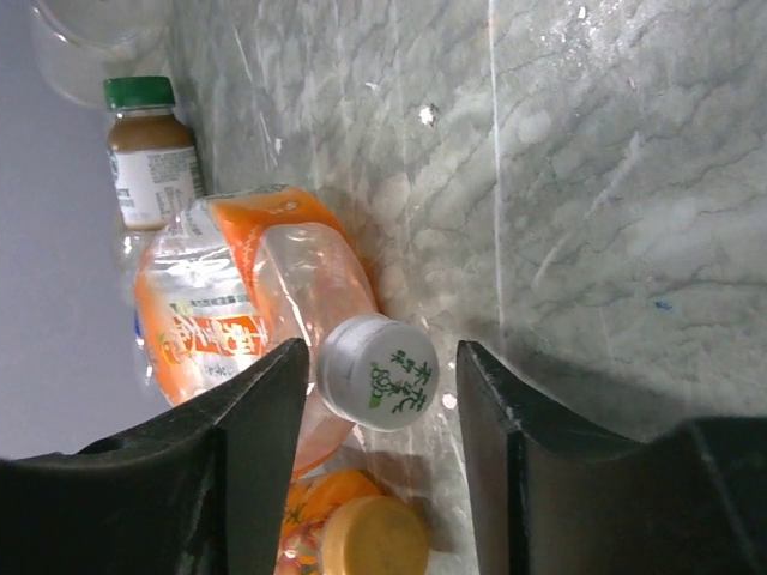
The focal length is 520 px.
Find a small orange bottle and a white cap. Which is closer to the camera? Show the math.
Small orange bottle: at (354, 532), depth ≈ 19.5 cm
White cap: at (378, 370), depth ≈ 13.5 cm
Comparison: 13.5 < 19.5
Closer: white cap
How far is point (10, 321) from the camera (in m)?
0.604
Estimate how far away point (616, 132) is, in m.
0.105
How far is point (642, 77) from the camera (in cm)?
9.8
